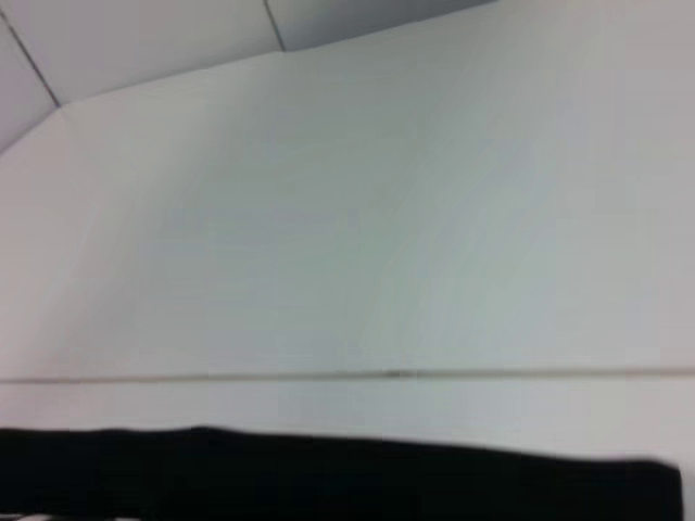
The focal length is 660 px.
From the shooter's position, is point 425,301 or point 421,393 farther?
point 425,301

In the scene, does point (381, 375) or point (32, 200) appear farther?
point (32, 200)

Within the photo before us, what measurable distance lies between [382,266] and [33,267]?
361 mm

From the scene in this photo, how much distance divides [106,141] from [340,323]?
561 mm

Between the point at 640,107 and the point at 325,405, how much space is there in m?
0.33

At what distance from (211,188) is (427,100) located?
0.730ft

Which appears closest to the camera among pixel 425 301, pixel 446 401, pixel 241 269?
pixel 446 401

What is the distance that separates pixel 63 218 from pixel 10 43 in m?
0.44

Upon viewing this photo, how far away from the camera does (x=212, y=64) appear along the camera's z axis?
932 mm

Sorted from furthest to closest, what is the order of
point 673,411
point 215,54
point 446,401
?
point 215,54, point 446,401, point 673,411

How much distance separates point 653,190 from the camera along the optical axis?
0.41 m

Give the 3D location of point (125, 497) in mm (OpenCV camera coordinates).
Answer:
(-121, 125, 352)

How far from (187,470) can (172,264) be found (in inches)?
8.75

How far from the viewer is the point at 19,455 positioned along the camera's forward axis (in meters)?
0.41

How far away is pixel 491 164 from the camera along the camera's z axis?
1.643 ft

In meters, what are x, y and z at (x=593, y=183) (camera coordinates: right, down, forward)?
(0.159, -0.052, 0.441)

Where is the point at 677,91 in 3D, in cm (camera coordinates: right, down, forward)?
(24.2, -12.8, 49.7)

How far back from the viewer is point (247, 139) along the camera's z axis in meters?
0.70

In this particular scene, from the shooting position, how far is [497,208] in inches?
17.83

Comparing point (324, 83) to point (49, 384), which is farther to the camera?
point (324, 83)

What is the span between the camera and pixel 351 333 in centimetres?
39.9

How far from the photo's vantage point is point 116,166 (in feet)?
2.48

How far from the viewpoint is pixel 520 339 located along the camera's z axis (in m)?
0.35
